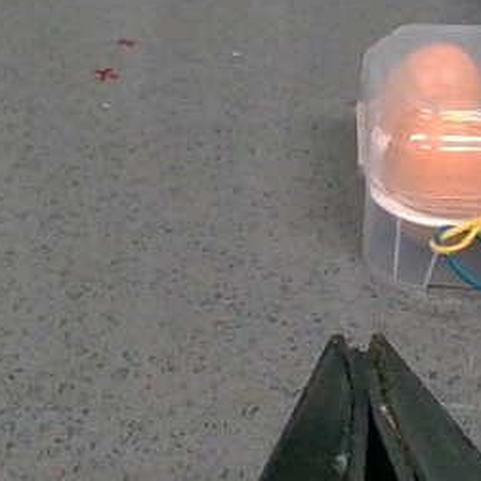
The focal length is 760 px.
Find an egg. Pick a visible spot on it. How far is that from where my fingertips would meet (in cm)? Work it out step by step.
Where the fingertips would meet: pixel (344, 363), depth ~ 10.2 cm
Egg: pixel (445, 163), depth ~ 24.8 cm
Forward = object depth - fingertip depth = 24.8 - 10.2 = 14.6 cm
Right of the fingertips ~ 4.6 cm
Down from the fingertips ~ -3.4 cm
Distance = sqrt(forward**2 + right**2 + down**2) = sqrt(14.6**2 + 4.6**2 + (-3.4)**2) = 15.7 cm
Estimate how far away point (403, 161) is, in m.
0.256
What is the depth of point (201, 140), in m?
0.359
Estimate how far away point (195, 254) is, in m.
0.282
